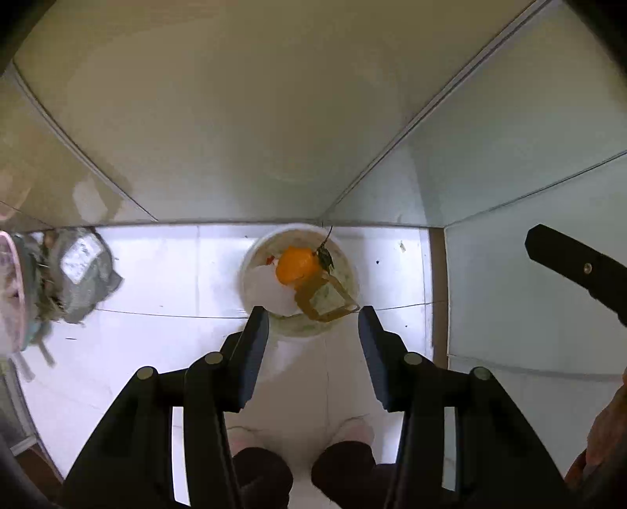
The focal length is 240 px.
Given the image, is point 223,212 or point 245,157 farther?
point 223,212

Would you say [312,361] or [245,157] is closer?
[245,157]

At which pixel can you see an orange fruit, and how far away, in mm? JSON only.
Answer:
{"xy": [296, 266], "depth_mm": 380}

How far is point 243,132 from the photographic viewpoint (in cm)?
19.8

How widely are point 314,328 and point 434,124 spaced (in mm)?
325

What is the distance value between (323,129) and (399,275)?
0.470 metres

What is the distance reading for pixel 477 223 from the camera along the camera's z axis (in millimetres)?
454

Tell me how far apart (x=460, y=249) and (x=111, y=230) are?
0.855 metres

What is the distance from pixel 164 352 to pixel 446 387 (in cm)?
54.7

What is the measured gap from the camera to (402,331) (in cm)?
56.4

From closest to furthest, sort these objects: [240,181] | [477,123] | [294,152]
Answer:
[477,123] < [294,152] < [240,181]

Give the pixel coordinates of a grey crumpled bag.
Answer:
[84, 270]

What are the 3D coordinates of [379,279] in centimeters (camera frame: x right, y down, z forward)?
(16.0, 6.6, 57.1)

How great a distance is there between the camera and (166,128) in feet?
0.556

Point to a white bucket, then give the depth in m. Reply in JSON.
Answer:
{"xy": [251, 259], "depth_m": 0.358}

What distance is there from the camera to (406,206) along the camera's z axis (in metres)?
0.433

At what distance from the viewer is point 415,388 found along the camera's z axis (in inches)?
2.41

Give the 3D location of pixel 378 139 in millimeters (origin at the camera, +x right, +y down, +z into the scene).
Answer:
(65, -114, 219)

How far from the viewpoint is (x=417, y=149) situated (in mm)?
232

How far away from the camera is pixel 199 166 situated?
25.0 cm
